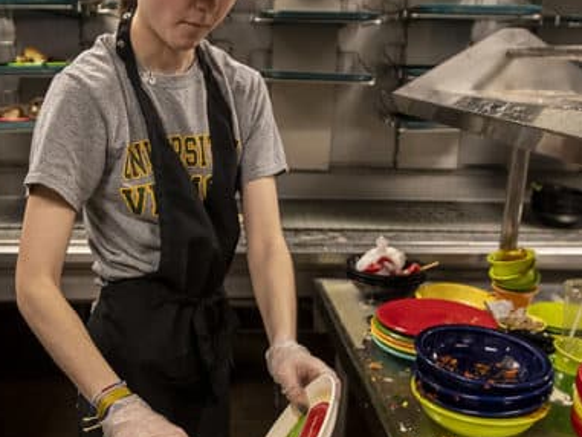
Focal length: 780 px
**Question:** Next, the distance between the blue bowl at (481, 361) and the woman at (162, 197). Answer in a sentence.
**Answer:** The blue bowl at (481, 361) and the woman at (162, 197) are 21.5 in apart.

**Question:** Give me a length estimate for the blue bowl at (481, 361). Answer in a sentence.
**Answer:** The maximum extent of the blue bowl at (481, 361) is roughly 8.2 in.

